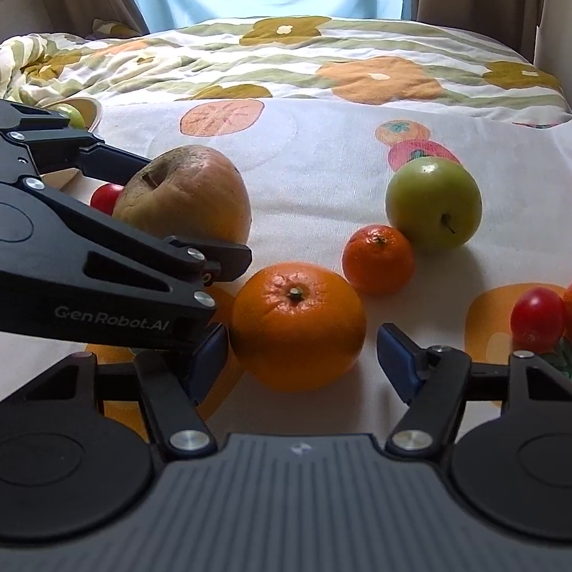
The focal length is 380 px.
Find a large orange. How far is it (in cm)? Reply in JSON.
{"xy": [298, 325], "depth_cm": 12.3}
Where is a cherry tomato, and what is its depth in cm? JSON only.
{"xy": [538, 312], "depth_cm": 15.4}
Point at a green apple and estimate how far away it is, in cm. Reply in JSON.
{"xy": [433, 203], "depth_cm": 18.4}
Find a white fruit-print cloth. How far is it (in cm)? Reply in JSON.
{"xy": [325, 157], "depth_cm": 28.3}
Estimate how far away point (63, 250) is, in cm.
8.4
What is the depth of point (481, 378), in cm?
8.4
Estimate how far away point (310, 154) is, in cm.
28.7
